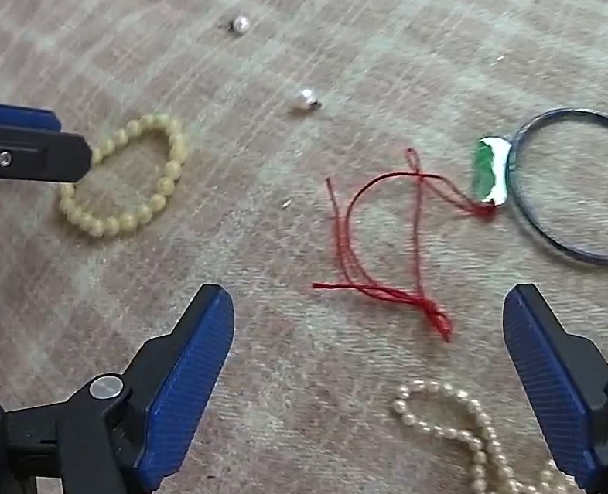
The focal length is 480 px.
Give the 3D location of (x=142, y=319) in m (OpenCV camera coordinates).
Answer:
(-0.060, 0.028, 0.169)

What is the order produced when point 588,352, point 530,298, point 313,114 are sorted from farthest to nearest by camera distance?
1. point 313,114
2. point 530,298
3. point 588,352

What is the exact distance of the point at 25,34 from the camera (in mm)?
261

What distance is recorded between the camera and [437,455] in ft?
0.43

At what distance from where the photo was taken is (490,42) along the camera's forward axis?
0.19m

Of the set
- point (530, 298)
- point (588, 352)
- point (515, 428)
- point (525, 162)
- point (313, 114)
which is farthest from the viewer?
point (313, 114)

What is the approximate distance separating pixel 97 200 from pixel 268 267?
0.09 metres

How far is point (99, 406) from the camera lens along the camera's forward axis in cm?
7.5

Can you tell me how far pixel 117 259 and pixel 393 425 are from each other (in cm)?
11.9

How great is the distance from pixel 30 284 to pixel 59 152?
6.3cm

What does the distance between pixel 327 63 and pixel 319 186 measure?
63 mm

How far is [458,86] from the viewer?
18.2 cm

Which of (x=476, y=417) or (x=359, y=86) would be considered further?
(x=359, y=86)

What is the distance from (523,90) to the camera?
0.575 ft

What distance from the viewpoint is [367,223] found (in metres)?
0.17

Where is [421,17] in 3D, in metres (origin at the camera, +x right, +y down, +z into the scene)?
(0.054, -0.108, 0.201)

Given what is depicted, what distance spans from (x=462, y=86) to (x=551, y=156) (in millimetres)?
48

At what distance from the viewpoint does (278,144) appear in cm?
18.7

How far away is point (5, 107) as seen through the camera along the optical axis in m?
0.18

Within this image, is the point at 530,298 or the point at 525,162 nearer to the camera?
the point at 530,298

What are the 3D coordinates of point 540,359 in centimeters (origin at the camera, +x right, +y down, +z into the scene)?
(4.6, 2.4, 8.6)

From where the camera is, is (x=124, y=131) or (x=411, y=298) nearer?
(x=411, y=298)

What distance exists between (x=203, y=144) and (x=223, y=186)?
0.02 metres
